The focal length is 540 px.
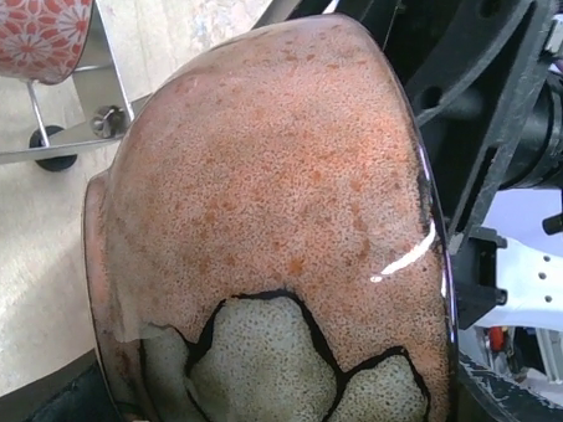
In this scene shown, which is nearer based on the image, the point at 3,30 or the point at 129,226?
the point at 129,226

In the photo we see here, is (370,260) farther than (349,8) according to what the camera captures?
No

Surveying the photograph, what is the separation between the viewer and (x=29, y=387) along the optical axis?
10.5 centimetres

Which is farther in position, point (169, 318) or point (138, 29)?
point (138, 29)

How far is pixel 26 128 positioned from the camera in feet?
0.925

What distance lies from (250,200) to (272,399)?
3.6 cm

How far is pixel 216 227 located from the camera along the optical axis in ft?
0.313

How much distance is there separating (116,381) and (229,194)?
48 millimetres

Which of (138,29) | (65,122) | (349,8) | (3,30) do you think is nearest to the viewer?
(3,30)

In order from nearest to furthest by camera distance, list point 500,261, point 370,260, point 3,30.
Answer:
point 370,260 < point 3,30 < point 500,261

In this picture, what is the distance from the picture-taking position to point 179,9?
39.1cm

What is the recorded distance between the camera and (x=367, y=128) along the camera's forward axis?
0.095 meters

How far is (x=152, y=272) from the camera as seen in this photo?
0.101 metres

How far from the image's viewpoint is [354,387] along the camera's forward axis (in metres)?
0.093

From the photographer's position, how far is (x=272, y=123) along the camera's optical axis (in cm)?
9.9

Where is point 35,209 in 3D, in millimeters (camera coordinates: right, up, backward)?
(-124, 1, -278)

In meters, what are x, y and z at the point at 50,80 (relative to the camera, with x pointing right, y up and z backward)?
(-0.080, 0.045, -0.194)

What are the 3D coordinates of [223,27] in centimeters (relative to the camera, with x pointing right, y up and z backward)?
(-4.5, 14.2, -43.0)

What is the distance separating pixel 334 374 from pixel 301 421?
0.038ft

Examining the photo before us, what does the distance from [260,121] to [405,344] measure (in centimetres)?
4.8

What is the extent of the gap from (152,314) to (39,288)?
197 millimetres

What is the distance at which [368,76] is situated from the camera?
3.97 inches

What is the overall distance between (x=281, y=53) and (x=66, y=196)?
0.217m
